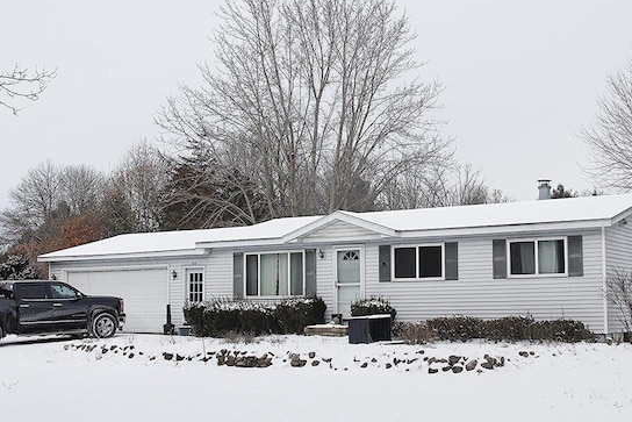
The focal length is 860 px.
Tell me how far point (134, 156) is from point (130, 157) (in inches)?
17.1

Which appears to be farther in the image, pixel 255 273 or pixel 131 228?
pixel 131 228

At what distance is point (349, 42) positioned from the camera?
127ft

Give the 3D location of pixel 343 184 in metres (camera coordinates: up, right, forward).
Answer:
(1.24, 1.27, 39.80)

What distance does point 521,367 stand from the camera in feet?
50.3

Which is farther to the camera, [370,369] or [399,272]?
[399,272]

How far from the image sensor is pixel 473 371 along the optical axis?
15.1 meters

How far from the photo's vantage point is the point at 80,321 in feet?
78.3

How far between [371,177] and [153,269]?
51.9 ft

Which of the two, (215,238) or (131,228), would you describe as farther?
(131,228)

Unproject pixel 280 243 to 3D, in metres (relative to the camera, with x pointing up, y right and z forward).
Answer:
(-0.91, -0.99, 23.85)

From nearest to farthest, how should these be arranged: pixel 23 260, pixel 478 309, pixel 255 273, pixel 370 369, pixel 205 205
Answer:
pixel 370 369 < pixel 478 309 < pixel 255 273 < pixel 23 260 < pixel 205 205

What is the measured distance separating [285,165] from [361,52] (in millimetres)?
6457

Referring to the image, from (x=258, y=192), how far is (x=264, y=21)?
8.24 m

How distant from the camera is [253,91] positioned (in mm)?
39407

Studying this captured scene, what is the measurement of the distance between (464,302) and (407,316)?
159 cm

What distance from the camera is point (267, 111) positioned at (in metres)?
39.8

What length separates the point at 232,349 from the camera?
19502 millimetres

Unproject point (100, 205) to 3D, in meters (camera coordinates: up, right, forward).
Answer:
(0.34, -12.81, 51.17)

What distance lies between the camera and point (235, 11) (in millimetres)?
40067

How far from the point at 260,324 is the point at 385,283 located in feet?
11.7

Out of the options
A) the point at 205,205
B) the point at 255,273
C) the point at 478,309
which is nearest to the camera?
the point at 478,309

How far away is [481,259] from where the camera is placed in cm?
2088
